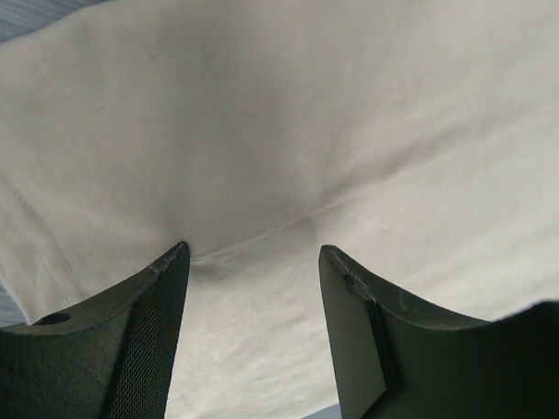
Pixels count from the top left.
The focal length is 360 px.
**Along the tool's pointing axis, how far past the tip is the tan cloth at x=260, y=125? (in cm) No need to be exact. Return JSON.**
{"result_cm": 2}

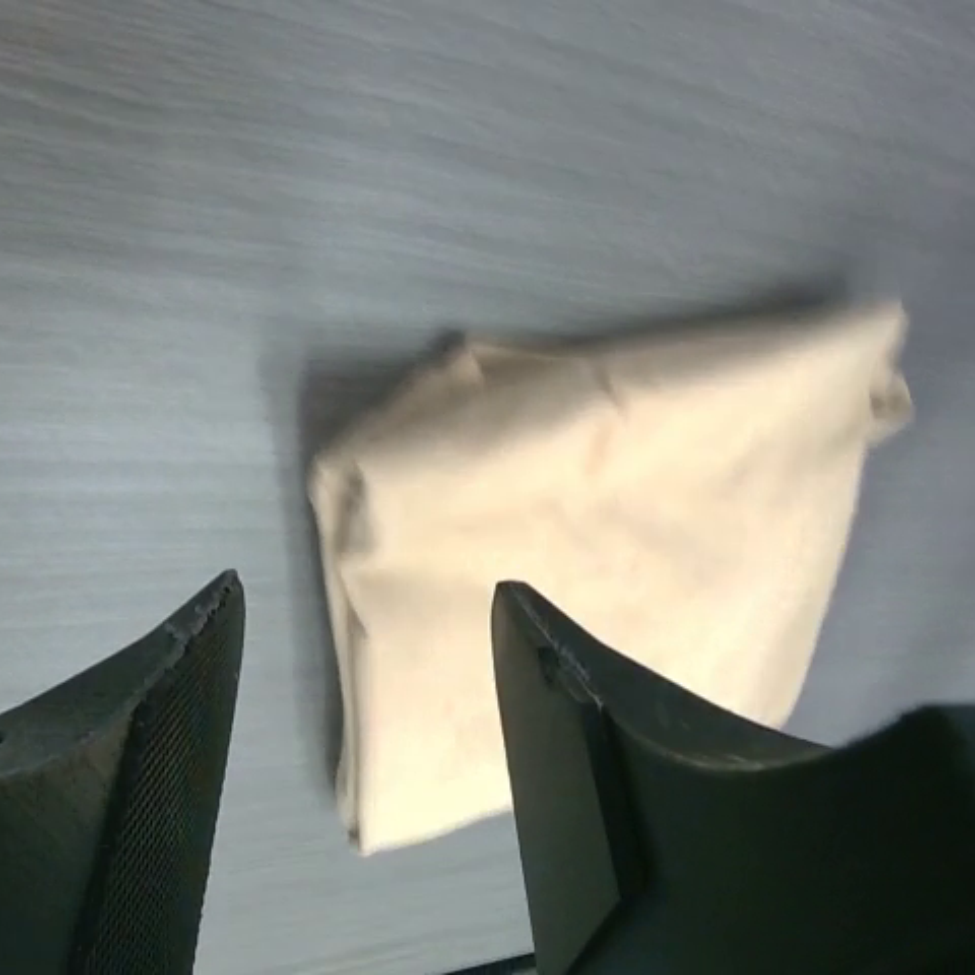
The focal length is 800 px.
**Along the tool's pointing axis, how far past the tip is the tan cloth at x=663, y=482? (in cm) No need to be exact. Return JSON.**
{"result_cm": 12}

